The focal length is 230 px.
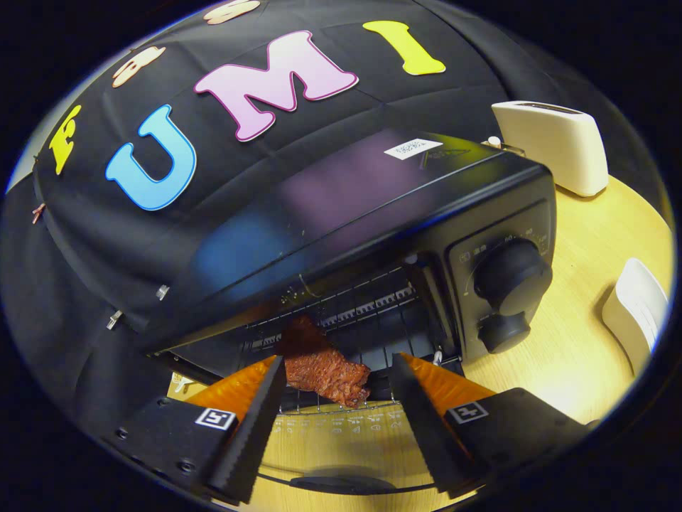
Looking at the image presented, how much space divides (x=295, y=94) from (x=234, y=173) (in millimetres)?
289

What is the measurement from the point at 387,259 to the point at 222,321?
8.8 centimetres

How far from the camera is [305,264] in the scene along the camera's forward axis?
93mm

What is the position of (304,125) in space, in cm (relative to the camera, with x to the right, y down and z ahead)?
(-8.8, -37.6, 49.2)

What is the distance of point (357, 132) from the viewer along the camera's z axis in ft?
1.697

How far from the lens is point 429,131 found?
20.76 inches

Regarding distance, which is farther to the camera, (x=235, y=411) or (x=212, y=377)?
(x=212, y=377)

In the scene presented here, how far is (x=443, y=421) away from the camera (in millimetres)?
61

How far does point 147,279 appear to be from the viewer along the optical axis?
0.640m

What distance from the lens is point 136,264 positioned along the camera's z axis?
600mm

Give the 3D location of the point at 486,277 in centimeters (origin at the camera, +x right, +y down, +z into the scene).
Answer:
(6.8, 1.1, 9.2)

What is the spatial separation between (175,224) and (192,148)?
0.273m

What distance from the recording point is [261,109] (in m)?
0.447

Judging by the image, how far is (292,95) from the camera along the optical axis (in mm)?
434

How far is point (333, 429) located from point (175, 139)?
0.777 meters

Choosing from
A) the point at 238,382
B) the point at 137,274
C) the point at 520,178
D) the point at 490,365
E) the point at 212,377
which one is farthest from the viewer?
the point at 137,274

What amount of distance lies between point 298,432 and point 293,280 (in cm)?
24.1

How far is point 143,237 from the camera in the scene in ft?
1.858

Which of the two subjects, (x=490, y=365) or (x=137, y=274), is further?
(x=137, y=274)

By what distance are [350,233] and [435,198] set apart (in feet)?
0.125

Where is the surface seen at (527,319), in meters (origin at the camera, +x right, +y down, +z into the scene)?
(0.127, 0.047, 0.114)

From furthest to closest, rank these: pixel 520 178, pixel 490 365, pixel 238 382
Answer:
pixel 490 365 > pixel 238 382 > pixel 520 178

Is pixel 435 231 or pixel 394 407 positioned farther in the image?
pixel 394 407
